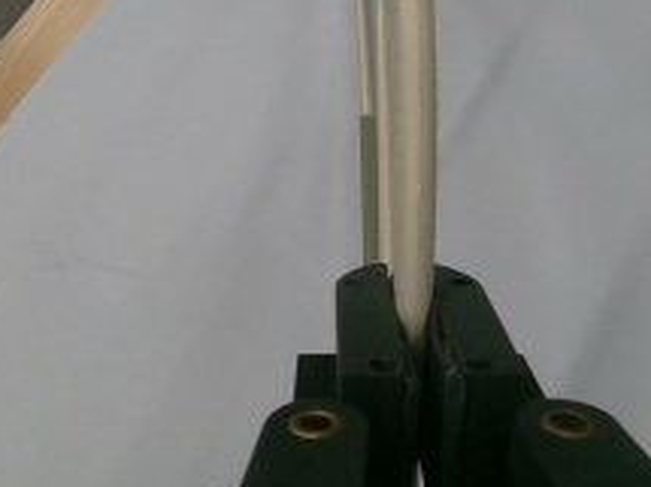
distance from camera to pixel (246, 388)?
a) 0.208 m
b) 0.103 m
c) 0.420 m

a) 0.208 m

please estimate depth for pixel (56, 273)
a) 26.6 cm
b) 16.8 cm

a) 26.6 cm

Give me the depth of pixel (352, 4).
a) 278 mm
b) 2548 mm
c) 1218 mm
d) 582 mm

a) 278 mm

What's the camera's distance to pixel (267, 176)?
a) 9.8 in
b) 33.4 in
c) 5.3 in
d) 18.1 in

a) 9.8 in

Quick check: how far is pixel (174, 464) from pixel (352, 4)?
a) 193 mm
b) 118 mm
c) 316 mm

a) 193 mm

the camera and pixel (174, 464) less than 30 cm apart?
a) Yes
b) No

a) Yes

